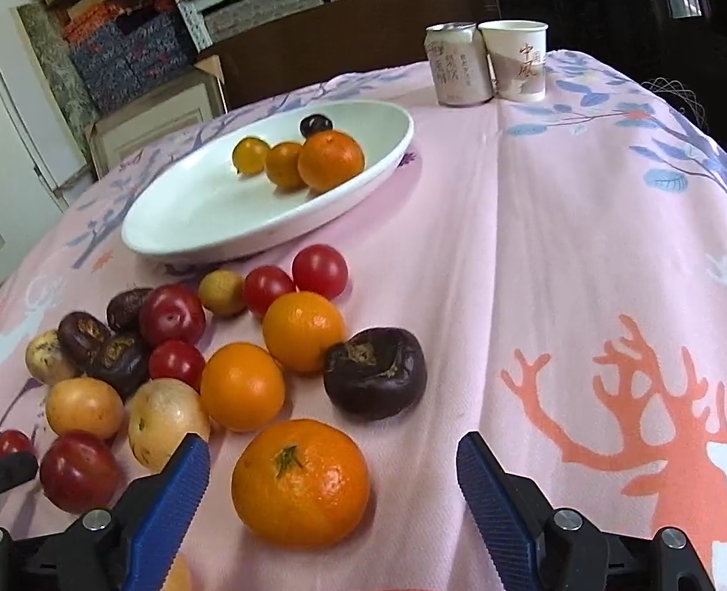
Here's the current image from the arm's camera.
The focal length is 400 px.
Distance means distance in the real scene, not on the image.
Calculate the distance from pixel (154, 420) to pixel (410, 32).
1.183 m

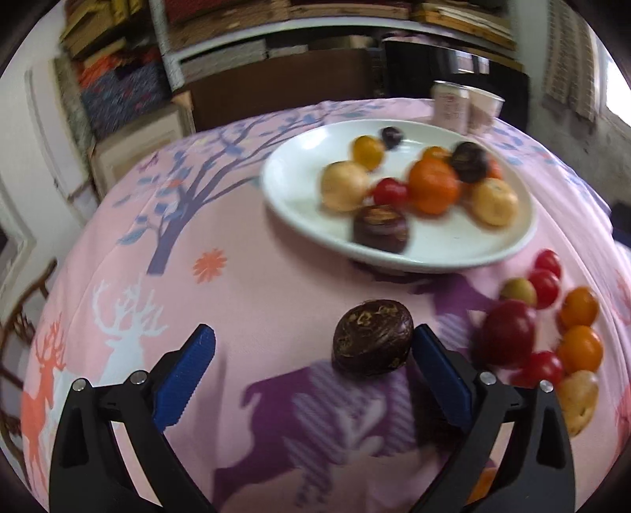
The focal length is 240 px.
Calculate the distance from pixel (220, 422) to pixel (236, 98).
1.123 m

